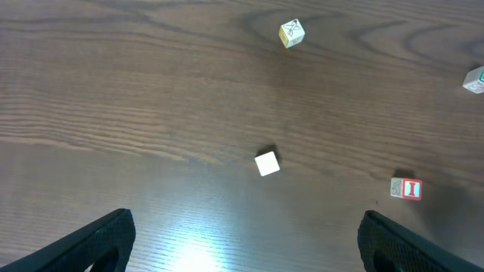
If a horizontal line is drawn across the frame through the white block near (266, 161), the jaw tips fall below it.
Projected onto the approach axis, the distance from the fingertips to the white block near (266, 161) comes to 25 cm.
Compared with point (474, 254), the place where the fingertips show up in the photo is higher.
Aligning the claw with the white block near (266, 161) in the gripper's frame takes 3 cm to the right and 13 cm down.
